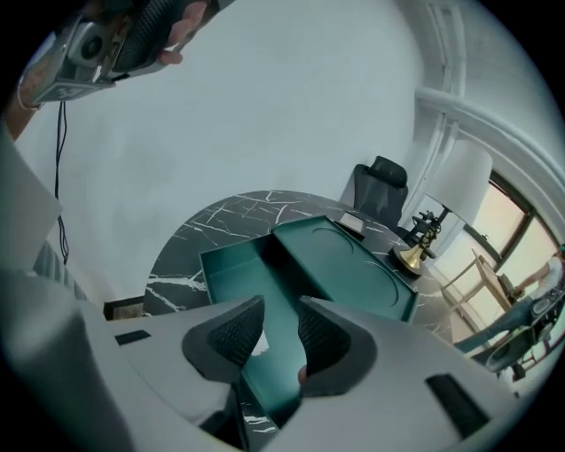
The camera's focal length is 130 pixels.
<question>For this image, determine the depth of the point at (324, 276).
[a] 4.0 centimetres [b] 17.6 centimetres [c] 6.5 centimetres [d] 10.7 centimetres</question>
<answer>b</answer>
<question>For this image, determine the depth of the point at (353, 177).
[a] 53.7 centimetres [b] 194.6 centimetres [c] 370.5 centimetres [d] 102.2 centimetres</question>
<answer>d</answer>
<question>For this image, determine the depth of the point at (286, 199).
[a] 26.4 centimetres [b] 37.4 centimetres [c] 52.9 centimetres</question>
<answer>c</answer>
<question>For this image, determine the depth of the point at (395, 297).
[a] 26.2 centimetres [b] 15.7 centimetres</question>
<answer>b</answer>
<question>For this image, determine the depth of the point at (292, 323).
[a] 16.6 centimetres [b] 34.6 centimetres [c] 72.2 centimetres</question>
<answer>a</answer>
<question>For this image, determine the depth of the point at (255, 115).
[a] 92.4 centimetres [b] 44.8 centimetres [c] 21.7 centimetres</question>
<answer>b</answer>
